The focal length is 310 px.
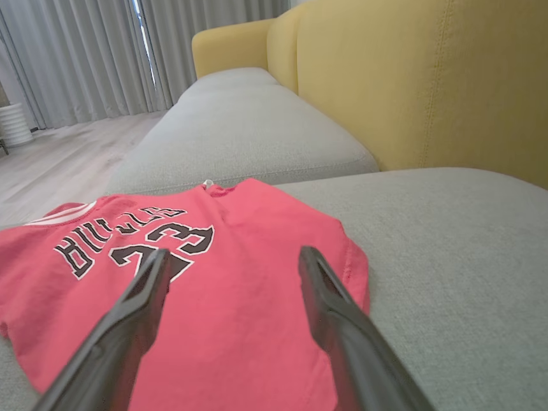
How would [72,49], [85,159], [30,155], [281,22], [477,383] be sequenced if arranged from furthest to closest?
[72,49]
[30,155]
[85,159]
[281,22]
[477,383]

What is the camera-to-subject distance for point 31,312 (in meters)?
0.201

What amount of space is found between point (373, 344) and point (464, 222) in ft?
0.942

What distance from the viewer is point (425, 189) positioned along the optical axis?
0.388 meters

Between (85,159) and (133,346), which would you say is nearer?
(133,346)

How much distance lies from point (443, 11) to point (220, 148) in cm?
41.4

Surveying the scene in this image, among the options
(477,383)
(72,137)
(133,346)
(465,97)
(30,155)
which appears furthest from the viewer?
(72,137)

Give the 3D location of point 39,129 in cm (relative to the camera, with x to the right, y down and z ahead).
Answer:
(-268.4, -89.0, 333.5)

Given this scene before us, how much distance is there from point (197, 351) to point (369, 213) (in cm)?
22.4

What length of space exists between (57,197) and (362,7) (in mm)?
1519

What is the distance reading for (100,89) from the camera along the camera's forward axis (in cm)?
329.1

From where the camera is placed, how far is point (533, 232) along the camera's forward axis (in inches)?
11.67

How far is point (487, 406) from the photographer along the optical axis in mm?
161

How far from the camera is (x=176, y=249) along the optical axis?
0.275 m

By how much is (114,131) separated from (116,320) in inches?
122.55

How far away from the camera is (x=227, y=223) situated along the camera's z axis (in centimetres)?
30.3

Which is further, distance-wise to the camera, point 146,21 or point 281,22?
point 146,21

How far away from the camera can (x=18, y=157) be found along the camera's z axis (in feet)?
7.618

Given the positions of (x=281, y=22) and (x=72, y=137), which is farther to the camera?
(x=72, y=137)

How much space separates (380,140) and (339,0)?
476 mm

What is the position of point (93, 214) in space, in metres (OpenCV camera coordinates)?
(-0.220, 0.010, 0.357)

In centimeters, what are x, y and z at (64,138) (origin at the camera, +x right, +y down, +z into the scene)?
(-196.3, -64.1, 276.3)

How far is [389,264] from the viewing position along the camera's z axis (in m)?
0.258
